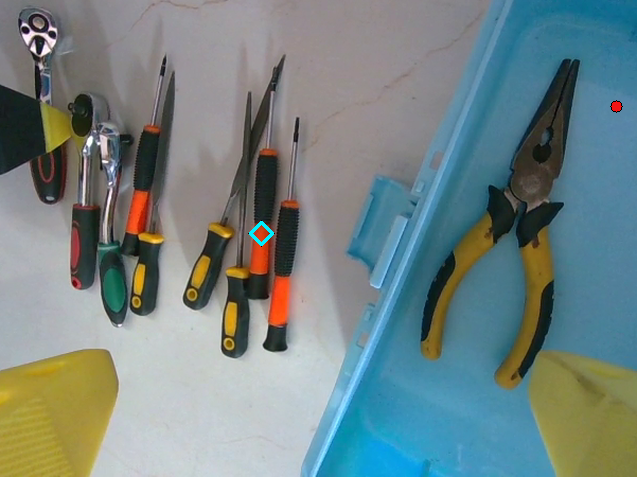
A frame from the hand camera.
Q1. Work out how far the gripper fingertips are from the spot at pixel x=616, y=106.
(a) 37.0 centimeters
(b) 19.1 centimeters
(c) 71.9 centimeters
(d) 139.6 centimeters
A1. b

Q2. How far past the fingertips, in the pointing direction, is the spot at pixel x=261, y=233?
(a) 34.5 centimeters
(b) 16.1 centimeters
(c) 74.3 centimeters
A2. b

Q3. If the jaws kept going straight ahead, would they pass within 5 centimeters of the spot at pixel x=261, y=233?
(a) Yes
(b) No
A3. b

